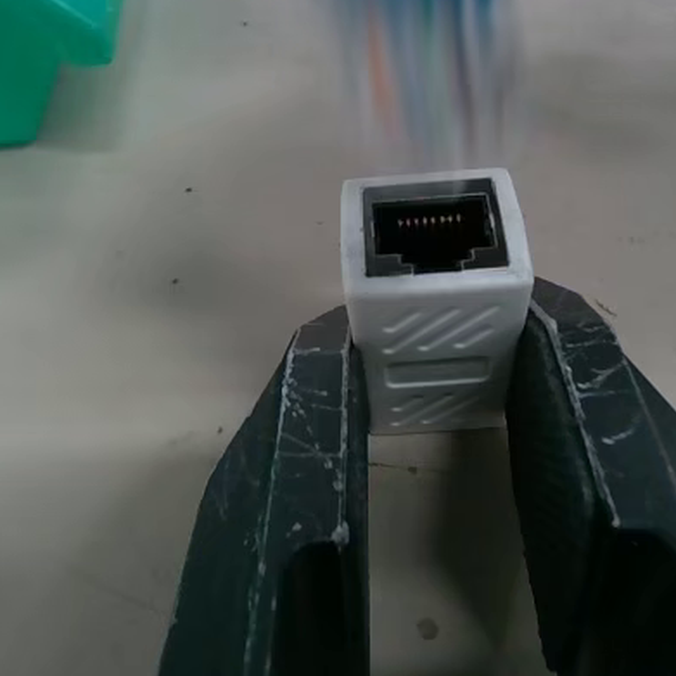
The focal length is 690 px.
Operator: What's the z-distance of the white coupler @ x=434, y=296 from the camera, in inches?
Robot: 3.0 in.
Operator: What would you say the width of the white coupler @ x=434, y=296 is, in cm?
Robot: 2.0 cm.
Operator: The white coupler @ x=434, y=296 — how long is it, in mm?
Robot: 35 mm.
